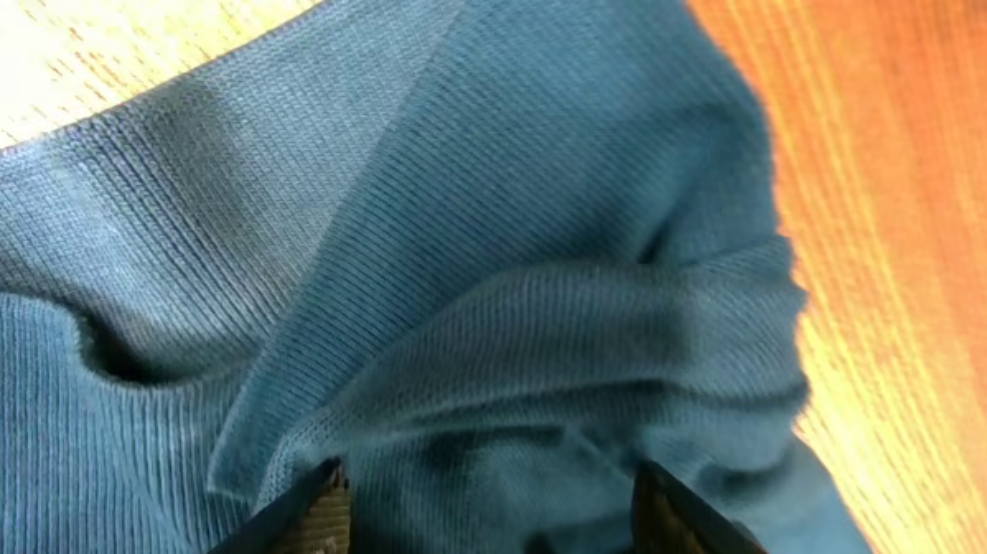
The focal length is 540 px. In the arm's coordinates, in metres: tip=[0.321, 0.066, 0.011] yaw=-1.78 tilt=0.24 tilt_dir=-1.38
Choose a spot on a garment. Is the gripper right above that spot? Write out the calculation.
Garment: pixel (404, 253)
Where the gripper would land: (475, 440)
Error right in the picture ≈ -0.012 m
Error up in the picture ≈ 0.038 m
Picture right, in the arm's axes = (cos(yaw), sin(yaw)) = (cos(-1.78), sin(-1.78)) = (-0.208, -0.978)
Picture up, in the arm's axes = (-sin(yaw), cos(yaw)) = (0.978, -0.208)
Move = error right * picture right + error up * picture up = -0.012 * (-0.208, -0.978) + 0.038 * (0.978, -0.208) = (0.040, 0.004) m
Target = tip + move = (0.321, 0.066) + (0.040, 0.004) = (0.361, 0.070) m
Length of the move = sqrt(0.040^2 + 0.004^2) = 0.040 m
Lined up (within 0.02 m)? 0.040 >= 0.02, so no
